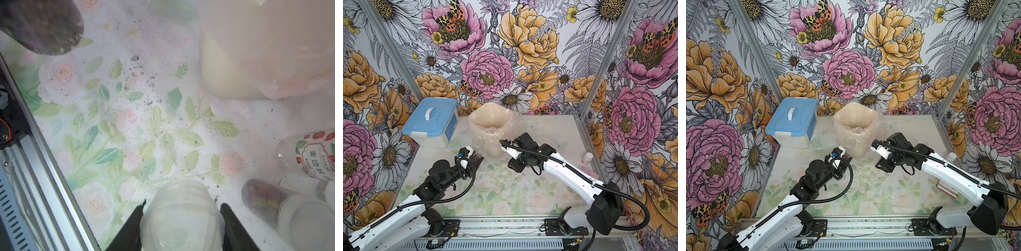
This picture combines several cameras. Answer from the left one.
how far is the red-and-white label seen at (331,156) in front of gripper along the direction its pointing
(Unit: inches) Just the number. 2.7
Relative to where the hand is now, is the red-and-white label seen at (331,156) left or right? right
